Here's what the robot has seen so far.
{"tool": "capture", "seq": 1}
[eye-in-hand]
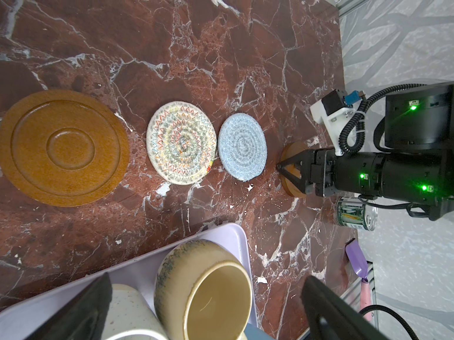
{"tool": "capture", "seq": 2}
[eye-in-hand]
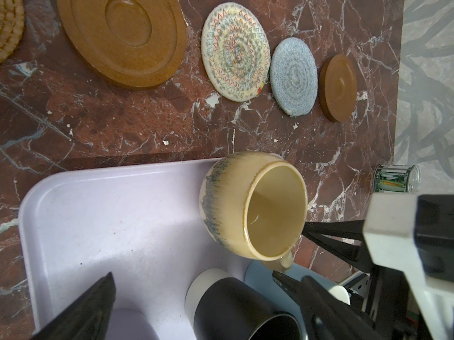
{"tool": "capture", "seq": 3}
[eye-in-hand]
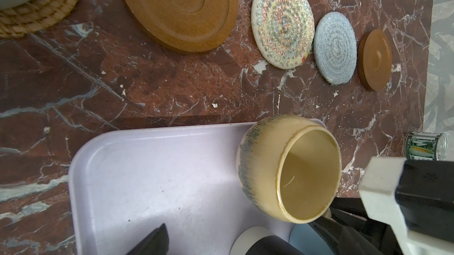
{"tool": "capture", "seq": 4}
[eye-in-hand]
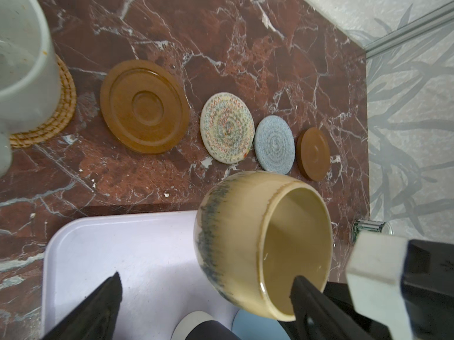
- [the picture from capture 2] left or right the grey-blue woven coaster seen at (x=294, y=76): Right.
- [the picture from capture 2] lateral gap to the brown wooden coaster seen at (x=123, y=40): Left 3.0 inches.
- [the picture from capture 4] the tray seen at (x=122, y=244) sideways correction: Left 3.8 inches.
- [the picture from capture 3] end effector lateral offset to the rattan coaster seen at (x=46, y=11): Left 5.9 inches.
